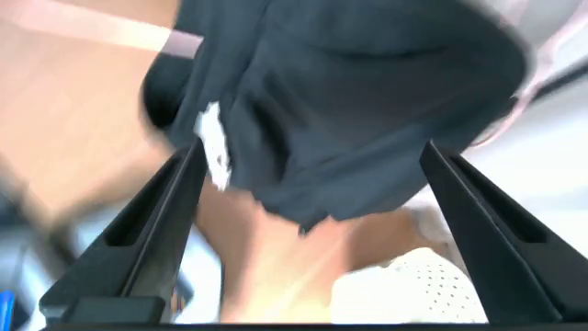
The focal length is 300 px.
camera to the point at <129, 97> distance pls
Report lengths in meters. The point at <129, 97> sits about 1.199m away.
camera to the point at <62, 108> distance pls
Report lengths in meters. The point at <62, 108> sits about 1.131m away.
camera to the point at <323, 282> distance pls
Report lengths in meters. The point at <323, 282> sits about 1.153m away.
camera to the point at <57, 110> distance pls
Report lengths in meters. The point at <57, 110> sits about 1.124m away.
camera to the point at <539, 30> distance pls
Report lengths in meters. The point at <539, 30> sits about 0.531m away.
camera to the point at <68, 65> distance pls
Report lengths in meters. The point at <68, 65> sits about 1.176m away.
